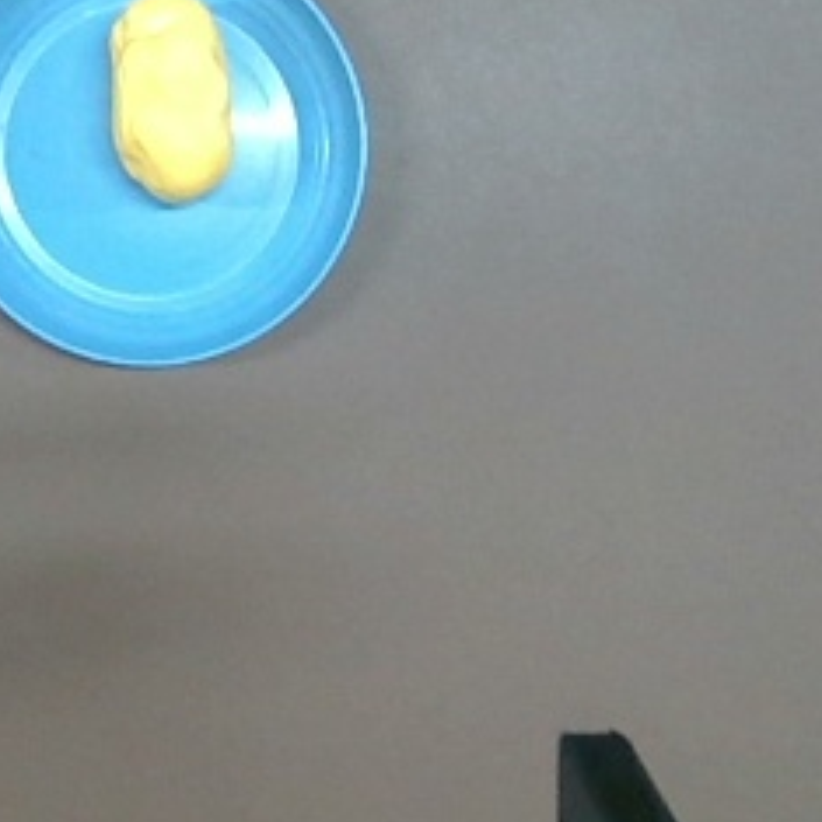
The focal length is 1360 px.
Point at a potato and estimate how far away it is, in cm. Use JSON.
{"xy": [166, 99], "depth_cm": 59.0}
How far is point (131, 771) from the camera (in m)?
0.645
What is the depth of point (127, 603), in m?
0.642
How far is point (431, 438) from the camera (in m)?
0.638
